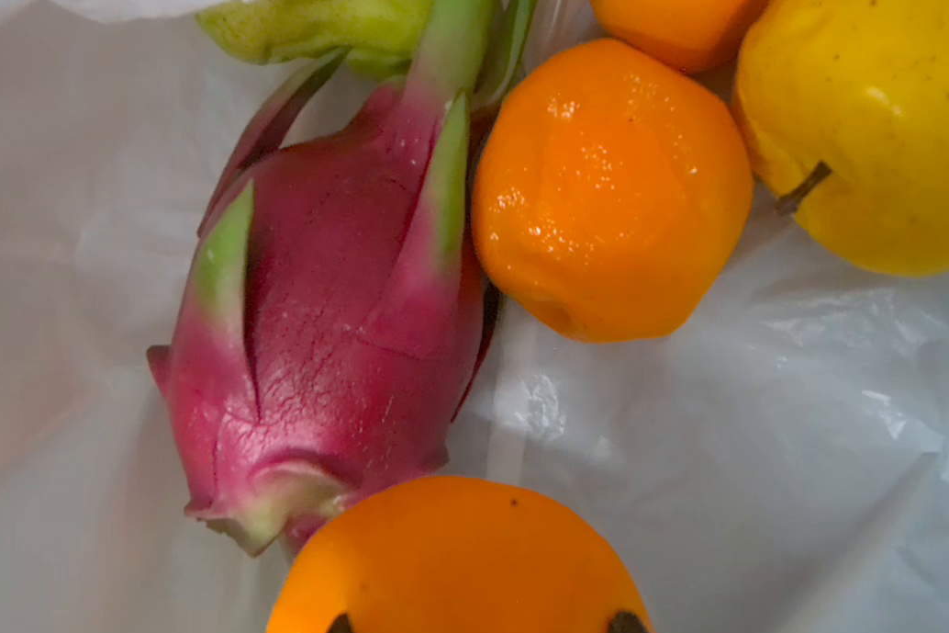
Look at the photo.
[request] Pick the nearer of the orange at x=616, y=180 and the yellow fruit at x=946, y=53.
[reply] The yellow fruit.
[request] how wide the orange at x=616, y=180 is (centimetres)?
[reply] 6.4 centimetres.
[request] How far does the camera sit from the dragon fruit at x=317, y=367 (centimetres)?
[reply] 14.4 centimetres.
